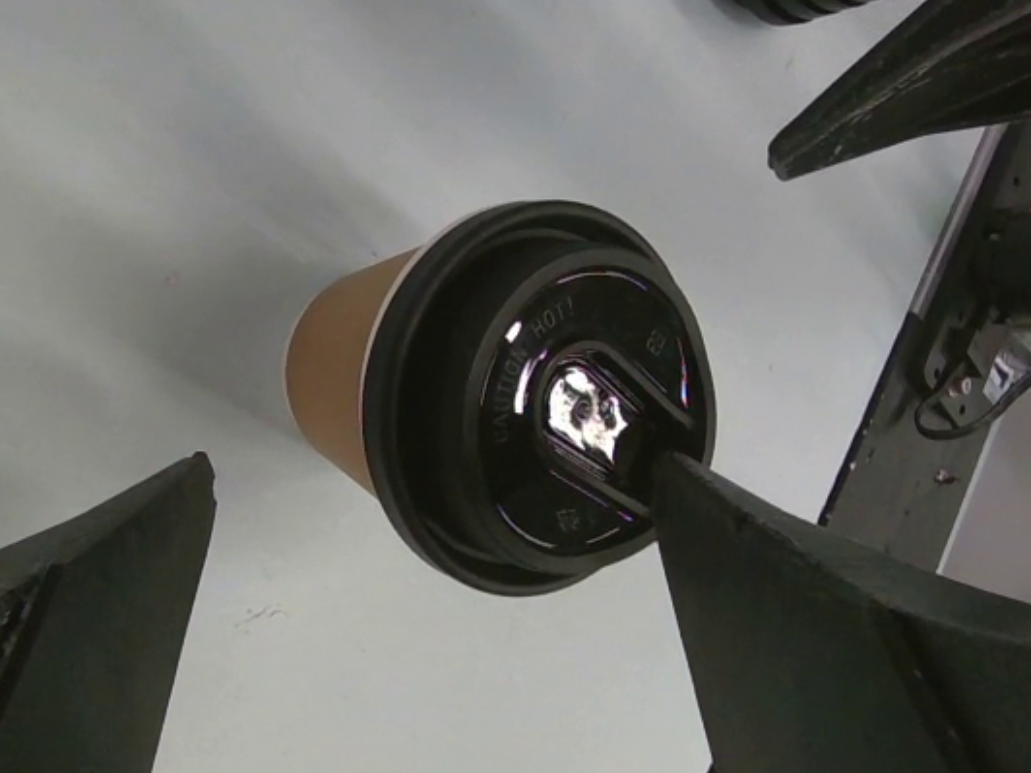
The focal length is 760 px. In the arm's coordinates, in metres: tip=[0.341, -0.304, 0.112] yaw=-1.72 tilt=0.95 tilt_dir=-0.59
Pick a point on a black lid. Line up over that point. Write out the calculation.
Black lid: pixel (537, 367)
Going straight down, the gripper lands at: (429, 477)
Gap right in the image ≈ 0.020 m
Gap up in the image ≈ 0.022 m
Image right, in the arm's axes = (cos(yaw), sin(yaw)) = (cos(-1.72), sin(-1.72)) = (-0.149, -0.989)
Image up, in the arm's axes = (-sin(yaw), cos(yaw)) = (0.989, -0.149)
Move = gap right × image right + gap up × image up = 0.020 × (-0.149, -0.989) + 0.022 × (0.989, -0.149) = (0.019, -0.023) m
Target = tip + move = (0.341, -0.304) + (0.019, -0.023) = (0.360, -0.327) m
Length of the move = √(0.019² + (-0.023)²) = 0.030 m
Lined up before moving (within 0.02 m)? 0.030 ≥ 0.02, so no
